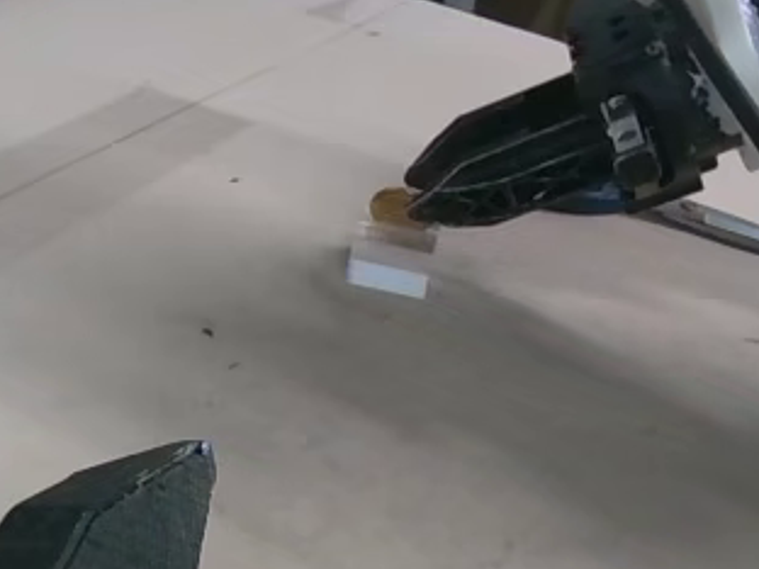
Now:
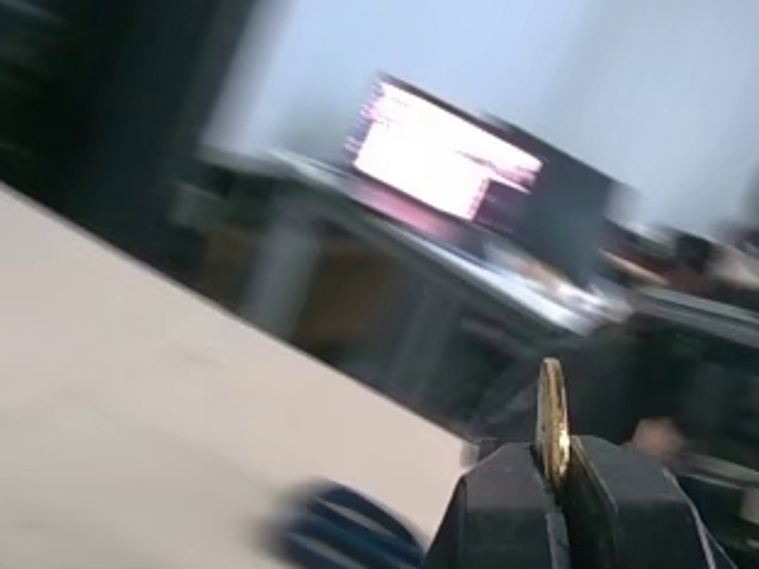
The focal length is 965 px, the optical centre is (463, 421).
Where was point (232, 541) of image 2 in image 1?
hidden
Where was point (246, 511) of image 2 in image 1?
hidden
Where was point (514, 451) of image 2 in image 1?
on the gripper
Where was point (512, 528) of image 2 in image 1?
on the gripper
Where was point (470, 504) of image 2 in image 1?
on the gripper
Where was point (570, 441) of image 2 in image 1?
on the gripper
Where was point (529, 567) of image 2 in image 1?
on the gripper
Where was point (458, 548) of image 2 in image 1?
on the gripper
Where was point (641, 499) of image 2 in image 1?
on the gripper
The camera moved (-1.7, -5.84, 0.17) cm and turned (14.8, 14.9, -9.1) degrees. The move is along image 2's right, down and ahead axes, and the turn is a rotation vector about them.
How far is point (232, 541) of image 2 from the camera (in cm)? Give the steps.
Match in image 1: hidden, so can't triangulate
Depth ≈ 42.1 cm
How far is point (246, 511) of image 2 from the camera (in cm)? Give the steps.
Match in image 1: hidden, so can't triangulate
Depth ≈ 45.0 cm
